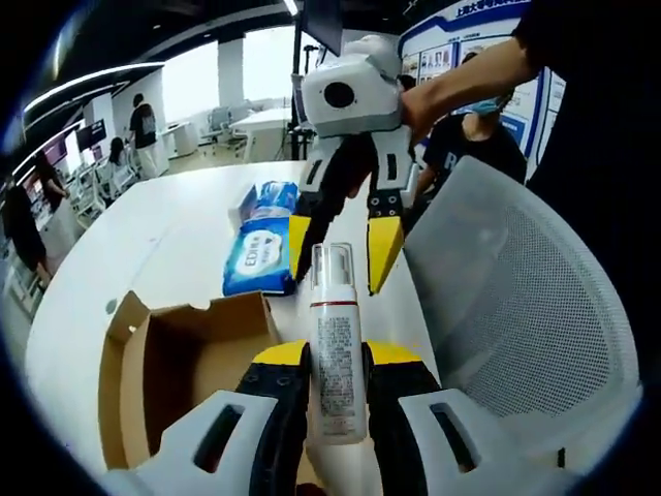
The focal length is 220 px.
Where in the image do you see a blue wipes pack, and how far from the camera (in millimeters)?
[258, 248], 350 millimeters

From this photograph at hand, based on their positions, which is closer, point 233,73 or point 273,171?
point 273,171

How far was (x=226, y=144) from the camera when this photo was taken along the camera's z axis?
364.4cm

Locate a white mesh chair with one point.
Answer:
(516, 309)

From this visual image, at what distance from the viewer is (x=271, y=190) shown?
0.456m

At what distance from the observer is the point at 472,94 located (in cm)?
16.9

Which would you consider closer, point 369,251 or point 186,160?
point 369,251

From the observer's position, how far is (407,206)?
0.462 feet

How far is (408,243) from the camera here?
16.46 inches

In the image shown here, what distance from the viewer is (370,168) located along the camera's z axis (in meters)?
0.198

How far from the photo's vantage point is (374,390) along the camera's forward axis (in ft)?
0.229

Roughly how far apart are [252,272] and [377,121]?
0.870 feet

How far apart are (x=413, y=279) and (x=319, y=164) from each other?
0.940 ft

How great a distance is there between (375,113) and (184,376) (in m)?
0.364

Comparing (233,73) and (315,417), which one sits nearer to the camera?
(315,417)

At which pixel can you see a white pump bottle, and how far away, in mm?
(335, 342), 103 mm

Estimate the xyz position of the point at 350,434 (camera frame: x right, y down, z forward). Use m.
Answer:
(0.006, 0.092, 0.078)

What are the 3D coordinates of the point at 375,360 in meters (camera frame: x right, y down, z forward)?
(0.017, 0.051, 0.088)

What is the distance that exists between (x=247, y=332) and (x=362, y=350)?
0.207 metres

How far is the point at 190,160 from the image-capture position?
10.749 feet

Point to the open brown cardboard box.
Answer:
[155, 362]
